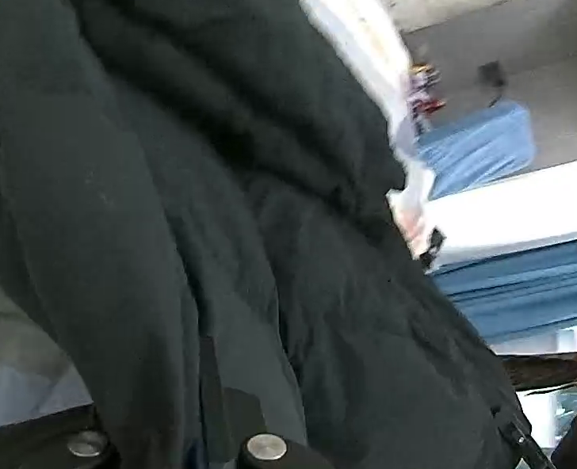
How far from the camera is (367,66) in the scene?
0.98 meters

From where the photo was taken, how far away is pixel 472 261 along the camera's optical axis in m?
2.24

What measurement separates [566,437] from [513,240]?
5.787ft

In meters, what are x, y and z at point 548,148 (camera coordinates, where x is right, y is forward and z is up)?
(0.948, 1.547, 0.289)

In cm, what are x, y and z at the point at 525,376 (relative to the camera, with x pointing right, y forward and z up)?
(75.8, 134.9, -43.0)

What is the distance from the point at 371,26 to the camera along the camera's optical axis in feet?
3.42

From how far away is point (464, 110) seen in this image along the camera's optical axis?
1.76 meters

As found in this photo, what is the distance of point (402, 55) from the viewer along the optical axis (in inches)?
46.95

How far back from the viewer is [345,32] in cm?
91.2

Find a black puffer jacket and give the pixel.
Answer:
(181,147)

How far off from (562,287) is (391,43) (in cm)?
148.8

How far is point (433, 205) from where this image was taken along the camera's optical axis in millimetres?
1771

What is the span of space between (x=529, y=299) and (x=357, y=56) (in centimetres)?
163.0

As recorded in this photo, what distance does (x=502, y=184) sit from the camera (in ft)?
5.33
